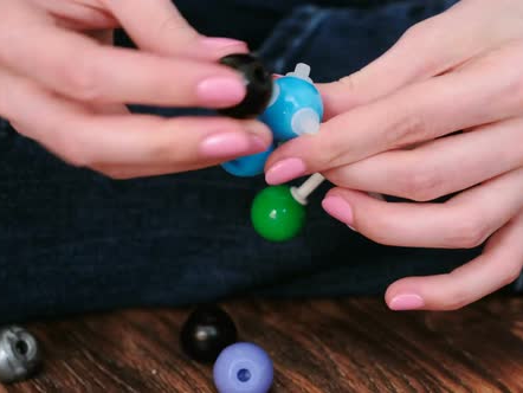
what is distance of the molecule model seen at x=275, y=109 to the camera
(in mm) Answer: The camera is 302mm from the molecule model seen at x=275, y=109.
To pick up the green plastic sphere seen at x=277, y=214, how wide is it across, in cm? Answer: My estimate is 1.9cm.
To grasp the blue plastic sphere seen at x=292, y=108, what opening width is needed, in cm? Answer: Looks like 1.9cm.
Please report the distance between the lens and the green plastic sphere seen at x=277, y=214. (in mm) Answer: I'd say 354mm.
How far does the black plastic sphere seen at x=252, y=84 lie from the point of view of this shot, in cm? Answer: Roughly 27.7cm.
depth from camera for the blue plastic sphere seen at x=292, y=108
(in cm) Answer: Looks like 29.9cm.
